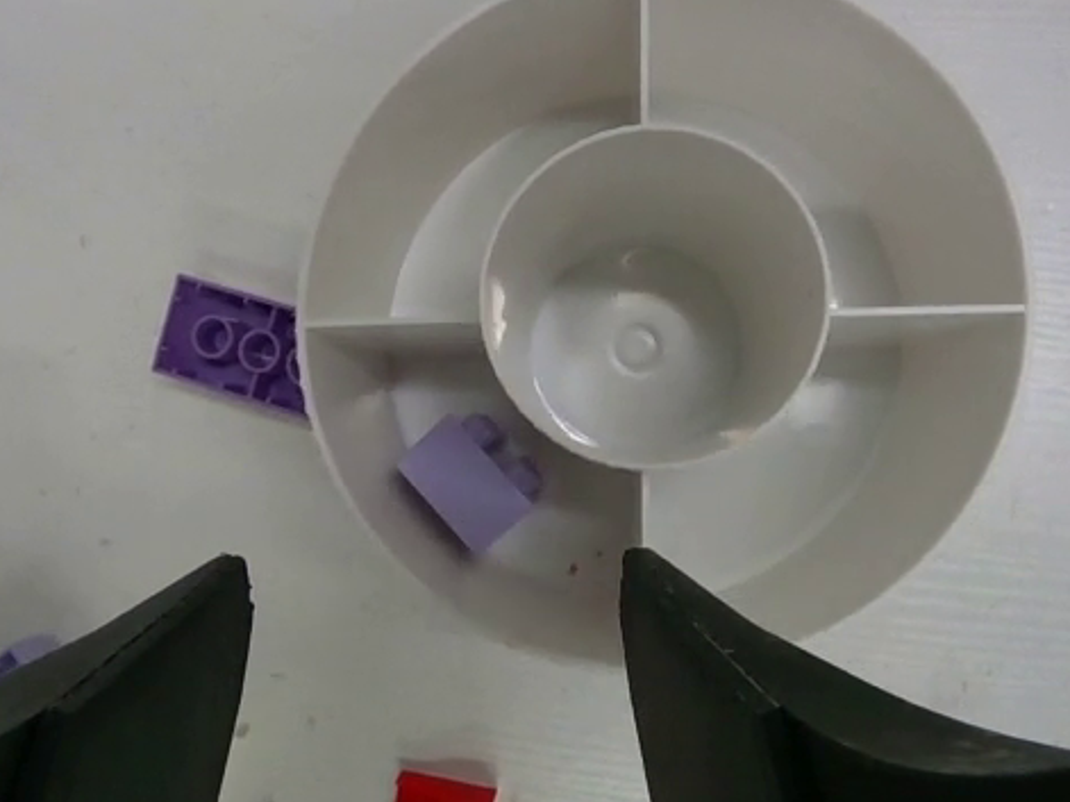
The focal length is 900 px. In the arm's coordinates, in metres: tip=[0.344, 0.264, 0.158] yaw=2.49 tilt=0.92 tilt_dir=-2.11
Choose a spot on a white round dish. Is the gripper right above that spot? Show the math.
White round dish: pixel (973, 198)
Spot straight below the gripper: (494, 544)
Gap right in the image ≈ 0.103 m
Gap up in the image ≈ 0.071 m
Image right, in the arm's axes = (cos(yaw), sin(yaw)) = (cos(2.49), sin(2.49)) = (-0.795, 0.606)
Image up, in the arm's axes = (-sin(yaw), cos(yaw)) = (-0.606, -0.795)
Move = gap right × image right + gap up × image up = 0.103 × (-0.795, 0.606) + 0.071 × (-0.606, -0.795) = (-0.125, 0.006) m
New position = tip + move = (0.344, 0.264) + (-0.125, 0.006) = (0.219, 0.270) m
Distance to move = √((-0.125)² + 0.006²) = 0.125 m
Lined up (within 0.02 m)? 0.125 ≥ 0.02, so no
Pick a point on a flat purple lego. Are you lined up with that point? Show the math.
Flat purple lego: pixel (230, 344)
Spot straight below the gripper: (494, 544)
Gap right in the image ≈ -0.084 m
Gap up in the image ≈ 0.059 m
Image right, in the arm's axes = (cos(yaw), sin(yaw)) = (cos(2.49), sin(2.49)) = (-0.795, 0.606)
Image up, in the arm's axes = (-sin(yaw), cos(yaw)) = (-0.606, -0.795)
Move = gap right × image right + gap up × image up = -0.084 × (-0.795, 0.606) + 0.059 × (-0.606, -0.795) = (0.031, -0.098) m
New position = tip + move = (0.344, 0.264) + (0.031, -0.098) = (0.375, 0.166) m
Distance to move = √(0.031² + (-0.098)²) = 0.103 m
Lined up (within 0.02 m)? 0.103 ≥ 0.02, so no
